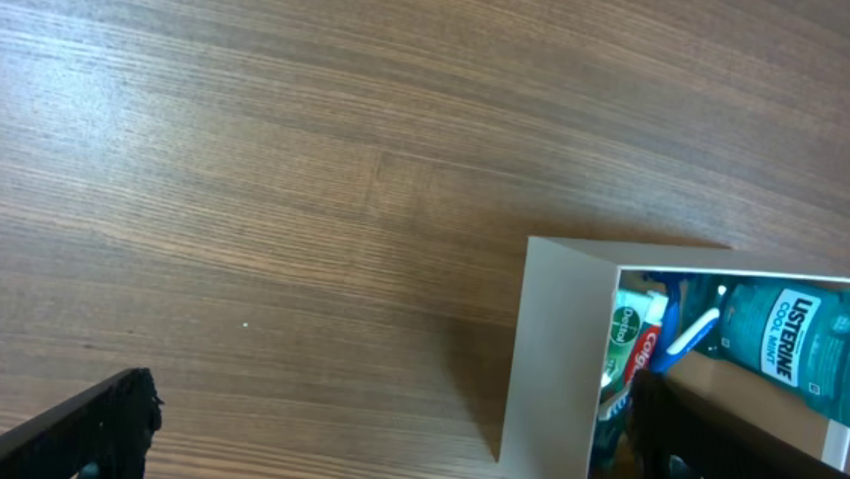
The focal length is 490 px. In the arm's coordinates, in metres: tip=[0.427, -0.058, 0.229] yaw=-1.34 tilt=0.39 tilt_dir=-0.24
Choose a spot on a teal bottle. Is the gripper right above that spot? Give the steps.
Teal bottle: at (793, 331)
Going straight down, the gripper lands at: (327, 230)
Gap right in the picture ~ 0.284 m
Gap up in the picture ~ -0.056 m
Picture right, in the arm's axes = (cos(yaw), sin(yaw)) = (cos(-1.34), sin(-1.34)) = (0.229, -0.973)
Picture up, in the arm's axes = (-sin(yaw), cos(yaw)) = (0.973, 0.229)
Move = gap right * picture right + gap up * picture up = 0.284 * (0.229, -0.973) + (-0.056) * (0.973, 0.229) = (0.011, -0.289) m
Goal = tip + move = (0.427, -0.058) + (0.011, -0.289) = (0.438, -0.347) m
Length of the move = sqrt(0.011**2 + (-0.289)**2) = 0.289 m
Lined up (within 0.02 m)? 0.289 >= 0.02, so no
